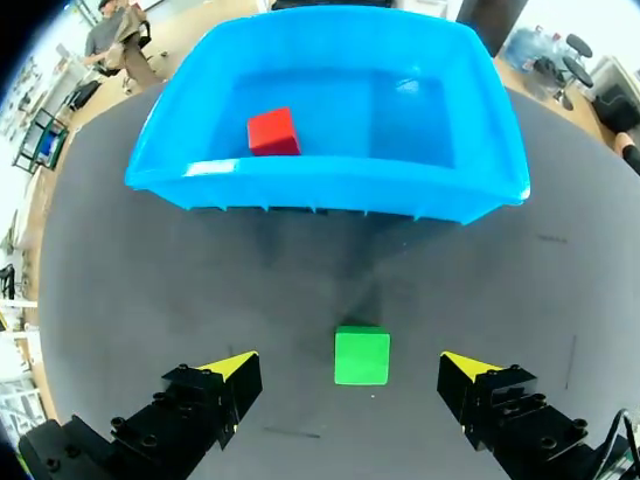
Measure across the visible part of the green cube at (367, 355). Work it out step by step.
True size ≈ 2.9 cm
Opposite edges: (335, 355), (389, 355)
Size in the image = 389 - 335 = 54 px
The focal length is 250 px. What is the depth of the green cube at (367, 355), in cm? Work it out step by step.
Distance from the camera = focal length × true size / size in the image = 250 × 2.9 / 54 = 13.4 cm
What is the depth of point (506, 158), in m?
0.101
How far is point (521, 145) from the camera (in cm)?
9.9
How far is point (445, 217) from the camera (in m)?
0.161
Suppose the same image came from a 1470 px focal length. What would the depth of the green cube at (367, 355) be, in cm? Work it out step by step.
Distance from the camera = focal length × true size / size in the image = 1470 × 2.9 / 54 = 78.9 cm
